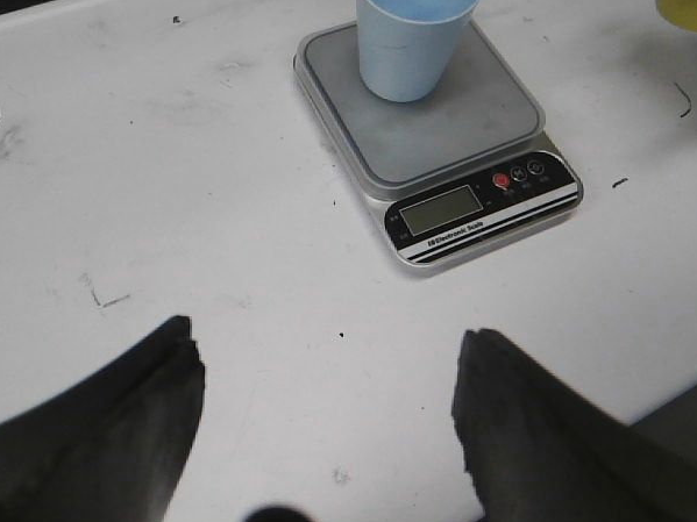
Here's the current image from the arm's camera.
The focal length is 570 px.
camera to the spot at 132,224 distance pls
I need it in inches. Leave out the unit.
15.1

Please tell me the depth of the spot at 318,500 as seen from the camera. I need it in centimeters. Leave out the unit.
32.1

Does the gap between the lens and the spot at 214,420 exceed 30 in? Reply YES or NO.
NO.

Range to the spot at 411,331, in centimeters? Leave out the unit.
36.6

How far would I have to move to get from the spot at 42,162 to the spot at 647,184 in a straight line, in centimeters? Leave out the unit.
43.9

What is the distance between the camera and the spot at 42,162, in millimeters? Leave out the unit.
399

